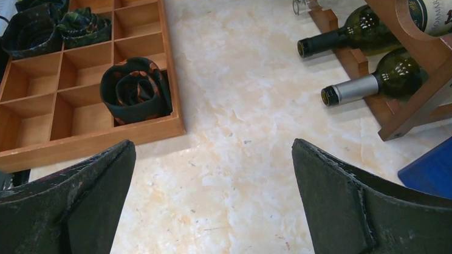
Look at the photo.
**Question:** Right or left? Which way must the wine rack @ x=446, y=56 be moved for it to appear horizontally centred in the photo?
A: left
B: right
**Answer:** A

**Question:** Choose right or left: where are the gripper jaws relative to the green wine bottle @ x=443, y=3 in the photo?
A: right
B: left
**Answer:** B

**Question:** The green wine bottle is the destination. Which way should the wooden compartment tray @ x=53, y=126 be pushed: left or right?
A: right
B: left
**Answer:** A

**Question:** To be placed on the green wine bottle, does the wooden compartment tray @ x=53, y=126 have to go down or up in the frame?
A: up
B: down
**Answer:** A

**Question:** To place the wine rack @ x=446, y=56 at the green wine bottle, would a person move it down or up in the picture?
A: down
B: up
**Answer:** B

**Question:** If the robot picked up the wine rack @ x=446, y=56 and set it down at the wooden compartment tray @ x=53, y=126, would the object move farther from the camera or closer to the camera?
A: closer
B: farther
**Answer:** B

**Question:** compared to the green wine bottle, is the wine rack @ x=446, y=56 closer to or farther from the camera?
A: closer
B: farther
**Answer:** A

